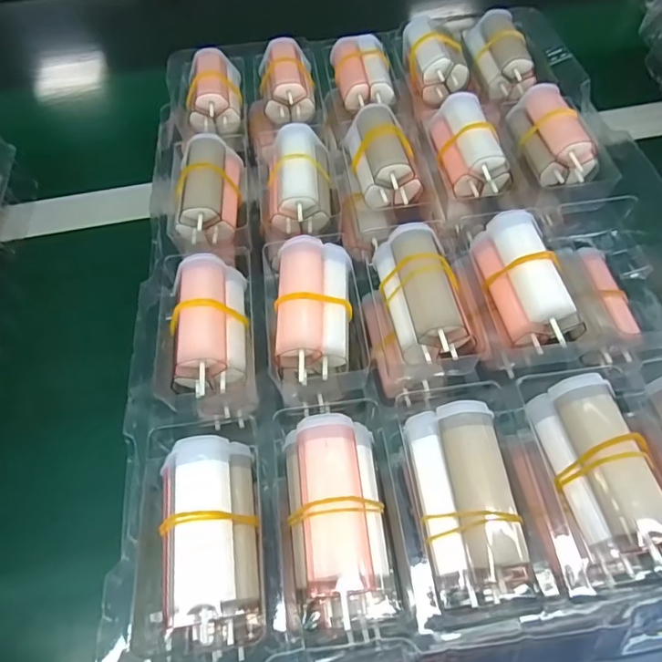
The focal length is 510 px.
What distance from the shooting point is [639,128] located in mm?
419

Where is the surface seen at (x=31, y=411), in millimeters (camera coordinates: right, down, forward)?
(-199, 54, 337)

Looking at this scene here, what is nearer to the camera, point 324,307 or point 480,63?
point 324,307

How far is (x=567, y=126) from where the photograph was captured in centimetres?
29.3

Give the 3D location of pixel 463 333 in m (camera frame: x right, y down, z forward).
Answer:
(0.059, 0.001, 0.227)

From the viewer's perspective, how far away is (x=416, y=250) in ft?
0.82

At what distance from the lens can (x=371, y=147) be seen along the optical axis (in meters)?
0.30

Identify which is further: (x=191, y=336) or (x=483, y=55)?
(x=483, y=55)

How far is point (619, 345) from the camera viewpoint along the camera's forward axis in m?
0.26

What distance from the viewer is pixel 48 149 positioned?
1486 mm

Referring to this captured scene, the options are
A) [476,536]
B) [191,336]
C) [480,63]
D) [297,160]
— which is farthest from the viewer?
[480,63]

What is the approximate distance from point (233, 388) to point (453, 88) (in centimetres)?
25.2

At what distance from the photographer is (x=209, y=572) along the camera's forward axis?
0.18 meters

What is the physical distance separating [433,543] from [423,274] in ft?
0.38

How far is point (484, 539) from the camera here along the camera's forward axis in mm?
174

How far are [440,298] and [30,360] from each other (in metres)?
0.28

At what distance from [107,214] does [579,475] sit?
0.40m

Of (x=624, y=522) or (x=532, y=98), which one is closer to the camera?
(x=624, y=522)

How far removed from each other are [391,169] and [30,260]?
269mm

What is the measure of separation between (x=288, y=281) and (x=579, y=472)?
14.7 cm

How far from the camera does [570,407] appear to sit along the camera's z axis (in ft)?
0.66

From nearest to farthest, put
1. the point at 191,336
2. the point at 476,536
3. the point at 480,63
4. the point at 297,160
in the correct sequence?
the point at 476,536, the point at 191,336, the point at 297,160, the point at 480,63

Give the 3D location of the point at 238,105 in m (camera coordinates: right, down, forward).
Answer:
(-0.064, -0.155, 0.349)
